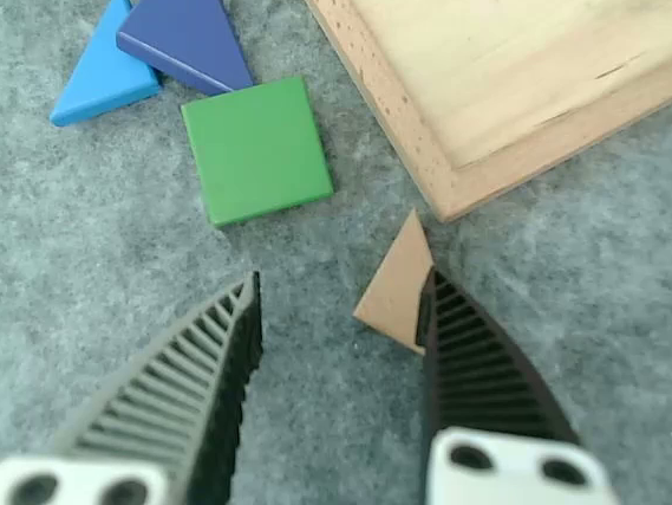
Q1. What's the distance from my viewpoint to the green square at x=254, y=137?
A1. About 13.2 centimetres

Q2. How long would a straight line from the square wooden tray at x=498, y=54 to the dark blue triangle at x=178, y=31 be?
A2. About 8.7 centimetres

Q3. In the real world, how wide is the green square at x=254, y=137?
A3. About 3.0 centimetres

Q4. Give an estimate of the distance between the green square at x=254, y=137 and the light blue triangle at x=110, y=79.
A4. About 4.7 centimetres

Q5. From where this photo was taken, how far away is the square wooden tray at x=498, y=54?
A5. About 14.7 centimetres

